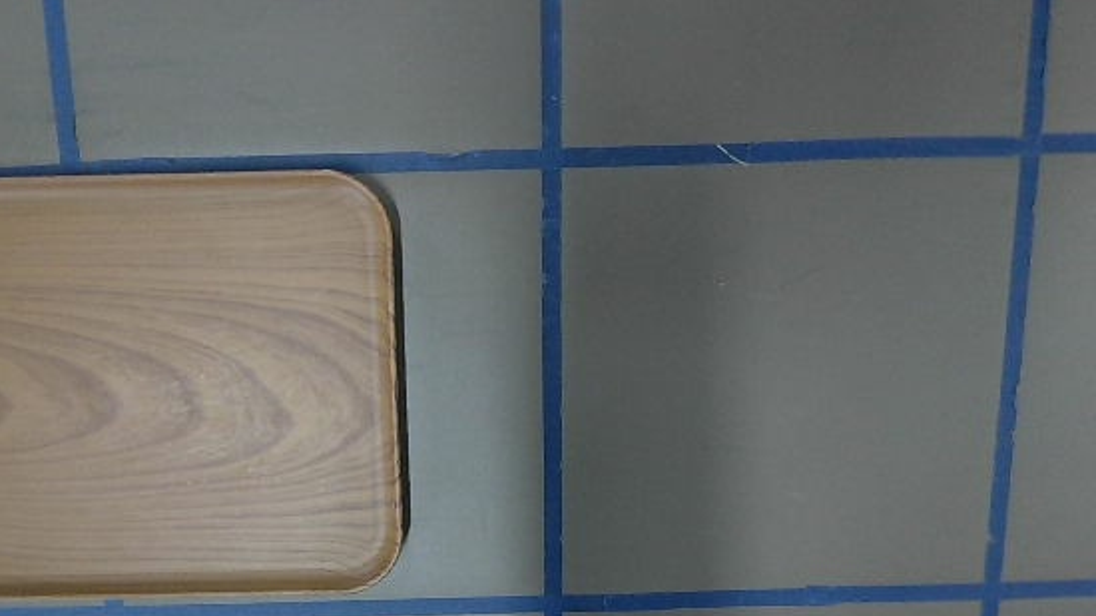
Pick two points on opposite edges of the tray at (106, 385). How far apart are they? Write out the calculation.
Actual size ~ 22.4 cm
Edges: (105, 178), (113, 593)
Size in pixels = sqrt((113 - 105)**2 + (593 - 178)**2) = 415 px
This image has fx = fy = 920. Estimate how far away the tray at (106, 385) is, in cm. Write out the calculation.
Distance from the camera = focal length * actual size / size in pixels = 920 * 22.4 / 415 = 49.7 cm
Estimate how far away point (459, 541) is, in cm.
50.4
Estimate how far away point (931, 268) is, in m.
0.48
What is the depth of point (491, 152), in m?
0.47
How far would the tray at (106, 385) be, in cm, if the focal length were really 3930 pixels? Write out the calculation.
Distance from the camera = focal length * actual size / size in pixels = 3930 * 22.4 / 415 = 212.1 cm
